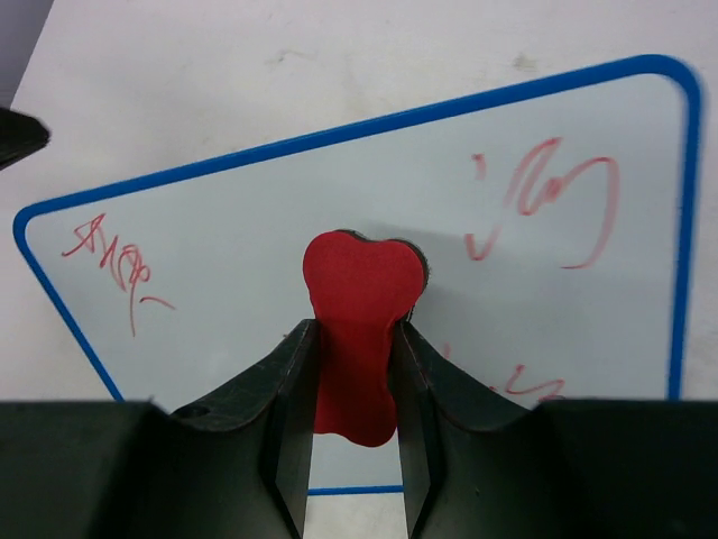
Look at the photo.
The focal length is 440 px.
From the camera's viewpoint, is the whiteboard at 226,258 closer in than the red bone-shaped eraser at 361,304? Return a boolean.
False
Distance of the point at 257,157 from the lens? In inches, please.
7.0 in.
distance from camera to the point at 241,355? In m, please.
0.228 m.
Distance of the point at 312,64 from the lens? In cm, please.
35.7 cm.
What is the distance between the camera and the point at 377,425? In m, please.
0.146 m.
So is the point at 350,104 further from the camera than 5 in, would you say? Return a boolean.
True
